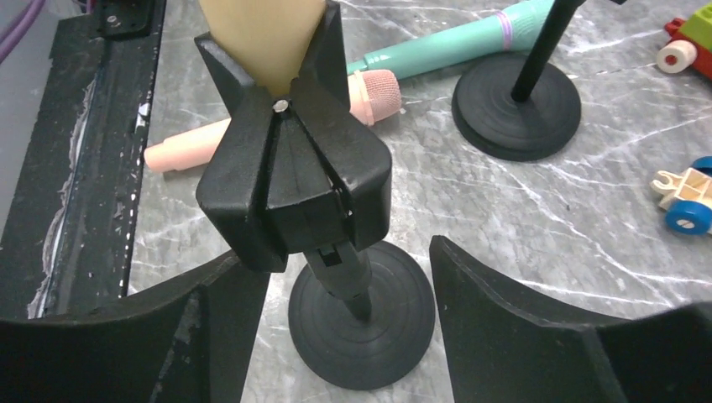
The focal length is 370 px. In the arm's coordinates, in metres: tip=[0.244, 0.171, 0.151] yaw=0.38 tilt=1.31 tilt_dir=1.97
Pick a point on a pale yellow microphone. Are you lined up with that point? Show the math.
Pale yellow microphone: pixel (260, 38)
Going straight down, the gripper lands at: (348, 245)
Error right in the image ≈ -0.017 m
Error up in the image ≈ 0.031 m
Image right, in the arm's axes = (cos(yaw), sin(yaw)) = (cos(0.38), sin(0.38)) = (0.929, 0.371)
Image up, in the arm's axes = (-sin(yaw), cos(yaw)) = (-0.371, 0.929)
Move = error right × image right + error up × image up = -0.017 × (0.929, 0.371) + 0.031 × (-0.371, 0.929) = (-0.027, 0.022) m
Goal = tip + move = (0.244, 0.171) + (-0.027, 0.022) = (0.217, 0.193) m
Length of the move = √((-0.027)² + 0.022²) = 0.035 m
Lined up (within 0.02 m)? 0.035 ≥ 0.02, so no
